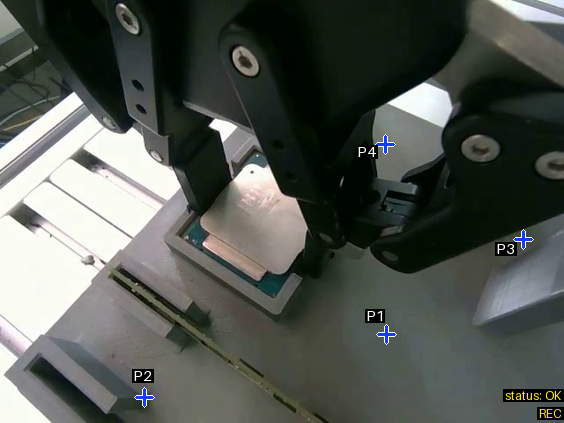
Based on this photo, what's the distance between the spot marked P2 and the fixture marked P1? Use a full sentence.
The distance separating the spot marked P2 and the fixture marked P1 is roughly 0.094 m.
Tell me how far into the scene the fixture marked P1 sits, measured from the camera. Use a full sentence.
From the viewpoint of this photo, the fixture marked P1 is 0.138 m away.
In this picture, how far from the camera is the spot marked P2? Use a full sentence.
The picture puts the spot marked P2 at a depth of 0.126 m.
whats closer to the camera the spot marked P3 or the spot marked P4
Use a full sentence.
In the depth comparison of the spot marked P3 and the spot marked P4, the closer one is the spot marked P3.
